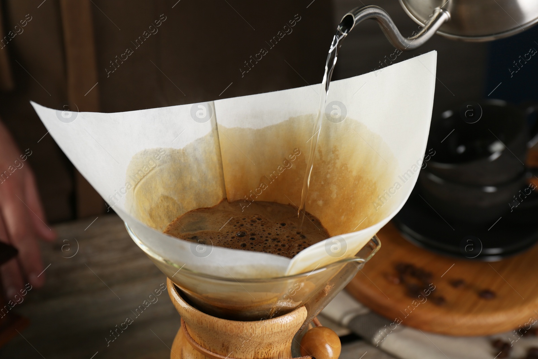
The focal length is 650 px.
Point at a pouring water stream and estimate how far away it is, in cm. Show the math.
Position in the image: (318, 121)
Endpoints: (298, 231), (342, 22)
Size in pixels = √((342 − 298)² + (231 − 22)²) = 214 px
Actual size ≈ 10.7 cm
Distance = focal length × actual size ÷ size in pixels = 650 × 10.7 ÷ 214 = 32.5 cm
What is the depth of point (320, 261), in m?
0.26
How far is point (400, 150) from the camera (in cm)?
30.1
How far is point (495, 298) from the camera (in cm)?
43.2
